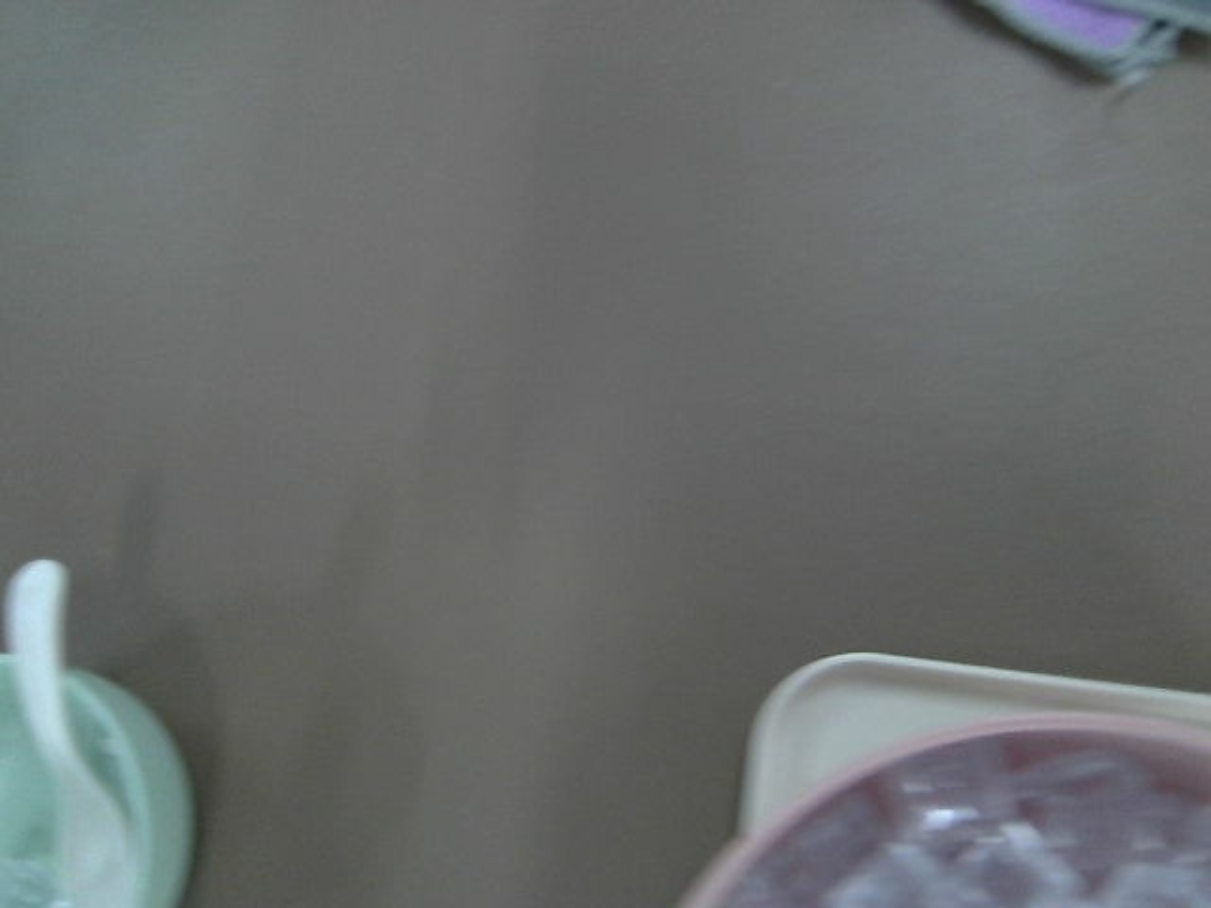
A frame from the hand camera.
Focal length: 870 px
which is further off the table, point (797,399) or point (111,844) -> point (111,844)
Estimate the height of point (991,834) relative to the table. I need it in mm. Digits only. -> 45
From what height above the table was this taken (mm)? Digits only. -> 325
